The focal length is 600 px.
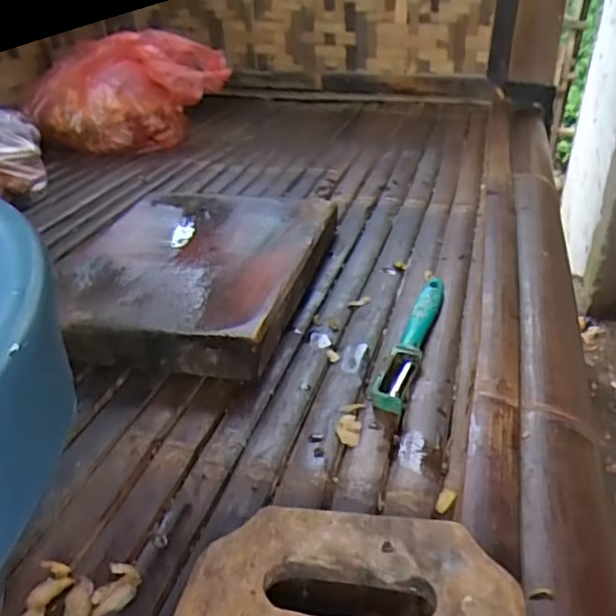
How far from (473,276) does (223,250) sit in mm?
240

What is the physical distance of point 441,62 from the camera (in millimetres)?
1219

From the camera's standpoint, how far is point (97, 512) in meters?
0.352

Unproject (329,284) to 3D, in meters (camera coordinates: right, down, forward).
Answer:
(0.021, -0.022, 0.575)

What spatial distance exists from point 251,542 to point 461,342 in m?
0.244

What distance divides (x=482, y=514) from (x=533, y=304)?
0.831ft

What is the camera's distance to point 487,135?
960mm

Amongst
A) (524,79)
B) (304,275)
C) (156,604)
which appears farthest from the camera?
(524,79)

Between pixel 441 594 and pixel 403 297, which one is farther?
pixel 403 297

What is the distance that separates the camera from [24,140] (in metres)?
0.809

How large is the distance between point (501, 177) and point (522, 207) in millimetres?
114

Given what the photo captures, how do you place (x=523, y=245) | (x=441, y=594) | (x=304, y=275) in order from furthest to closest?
(x=523, y=245), (x=304, y=275), (x=441, y=594)

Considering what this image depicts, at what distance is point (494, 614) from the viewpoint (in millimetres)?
258

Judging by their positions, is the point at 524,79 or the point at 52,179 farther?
the point at 524,79

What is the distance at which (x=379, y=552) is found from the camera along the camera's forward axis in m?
0.292

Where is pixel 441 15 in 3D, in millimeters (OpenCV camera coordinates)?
(267, -585, 1206)

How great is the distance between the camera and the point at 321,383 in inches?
17.47

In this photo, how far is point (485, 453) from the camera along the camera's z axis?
360 millimetres

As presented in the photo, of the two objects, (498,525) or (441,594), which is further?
(498,525)

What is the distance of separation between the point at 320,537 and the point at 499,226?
0.442 meters

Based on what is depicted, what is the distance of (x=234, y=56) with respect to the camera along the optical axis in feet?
4.470

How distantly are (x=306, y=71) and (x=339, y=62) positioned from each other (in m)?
0.072

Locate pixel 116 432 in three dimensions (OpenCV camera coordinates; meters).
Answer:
(-0.129, 0.084, 0.405)
